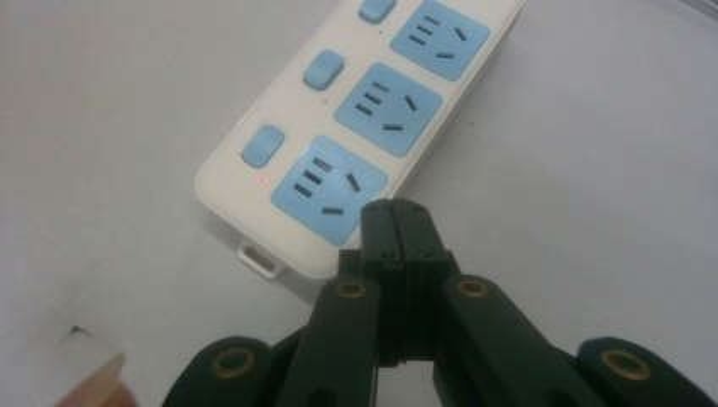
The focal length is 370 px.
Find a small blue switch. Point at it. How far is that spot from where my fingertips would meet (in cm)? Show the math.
Where the fingertips would meet: at (387, 224), depth ≈ 11.2 cm
Small blue switch: at (263, 146), depth ≈ 14.8 cm
Ahead = object depth − fingertip depth = 14.8 − 11.2 = 3.6 cm
Right of the fingertips ≈ -4.7 cm
Down from the fingertips ≈ -2.9 cm
Straight-line distance = √(ahead² + right² + down²) = √(3.6² + (-4.7)² + (-2.9)²) = 6.6 cm
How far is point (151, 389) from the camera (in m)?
0.150
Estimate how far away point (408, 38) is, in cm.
16.2
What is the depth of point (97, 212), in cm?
17.0
